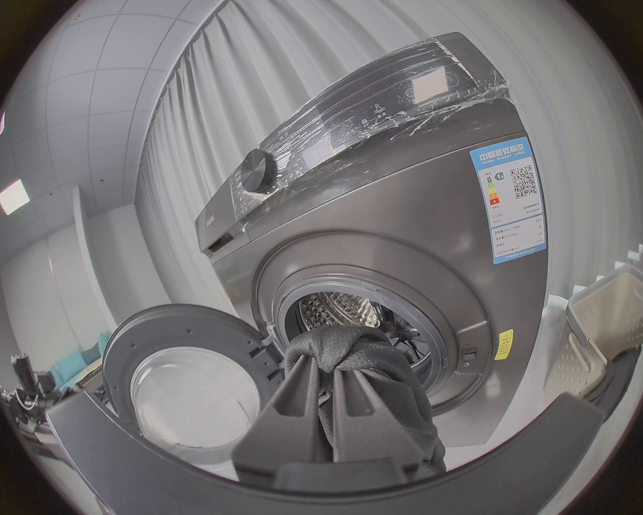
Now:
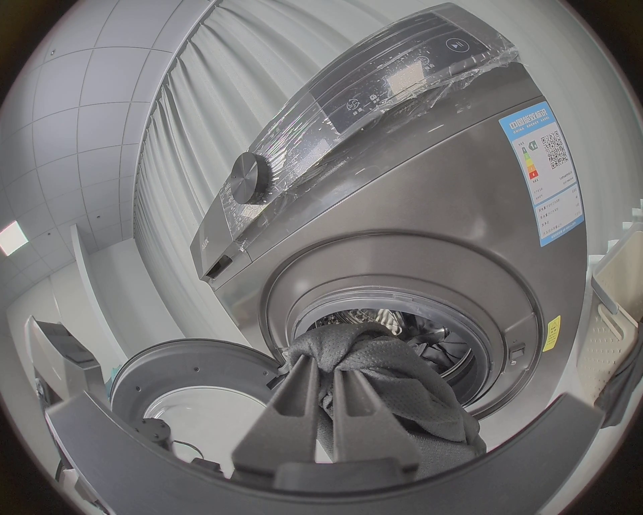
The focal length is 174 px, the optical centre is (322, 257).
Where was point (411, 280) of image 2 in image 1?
[379, 275]
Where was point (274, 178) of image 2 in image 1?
[278, 175]
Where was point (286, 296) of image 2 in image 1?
[276, 275]
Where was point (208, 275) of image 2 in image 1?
[209, 248]
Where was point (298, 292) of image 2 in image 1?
[286, 272]
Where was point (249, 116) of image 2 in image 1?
[266, 101]
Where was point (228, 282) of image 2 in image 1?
[227, 257]
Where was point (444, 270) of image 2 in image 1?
[407, 270]
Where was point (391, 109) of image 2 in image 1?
[376, 134]
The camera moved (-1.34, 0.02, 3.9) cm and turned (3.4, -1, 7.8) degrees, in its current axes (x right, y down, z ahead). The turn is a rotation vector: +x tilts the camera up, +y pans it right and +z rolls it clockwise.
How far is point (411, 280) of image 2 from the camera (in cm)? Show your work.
Match in image 1: (379, 275)
Lens distortion: too large to triangulate
Depth ~ 16.5 cm
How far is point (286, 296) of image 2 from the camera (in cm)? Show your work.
Match in image 1: (276, 275)
Lens distortion: small
Corrected for the turn = (276, 275) rotated by (-3.4, 1, -7.8) degrees = (282, 291)
Parallax in y = 291 - 296 = -5 px, too small to triangulate
Depth ~ 25.7 cm
